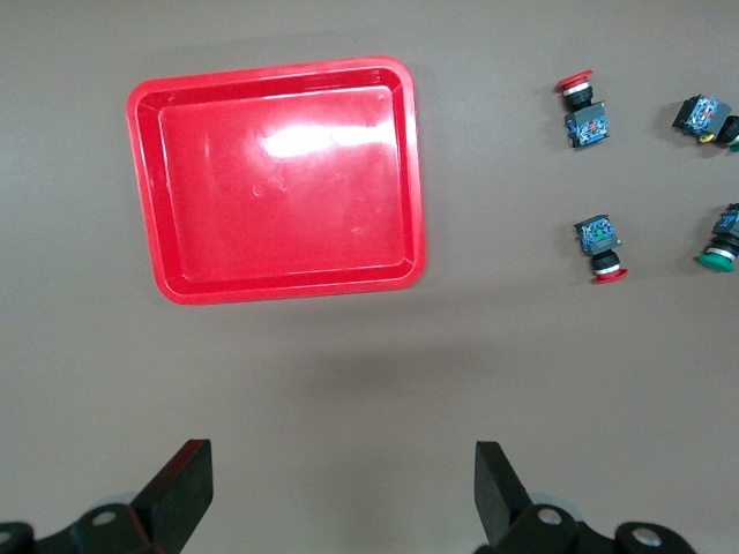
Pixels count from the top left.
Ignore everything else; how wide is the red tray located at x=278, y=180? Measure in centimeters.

~33.2 cm

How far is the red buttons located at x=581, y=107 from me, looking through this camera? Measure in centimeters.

~50.2 cm

